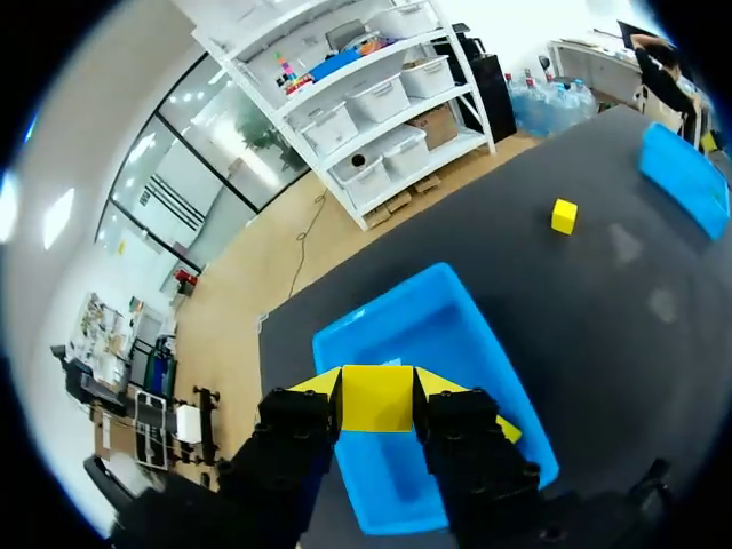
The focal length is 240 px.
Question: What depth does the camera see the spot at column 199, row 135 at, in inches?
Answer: roughly 78 inches

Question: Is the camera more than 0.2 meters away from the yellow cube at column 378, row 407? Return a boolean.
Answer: false

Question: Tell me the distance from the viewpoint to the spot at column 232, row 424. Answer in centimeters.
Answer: roughly 132 centimeters

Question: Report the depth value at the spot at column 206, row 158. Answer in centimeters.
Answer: roughly 223 centimeters

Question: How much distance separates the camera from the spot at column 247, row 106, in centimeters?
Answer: roughly 201 centimeters

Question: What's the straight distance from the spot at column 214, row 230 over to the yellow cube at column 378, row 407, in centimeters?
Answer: roughly 383 centimeters

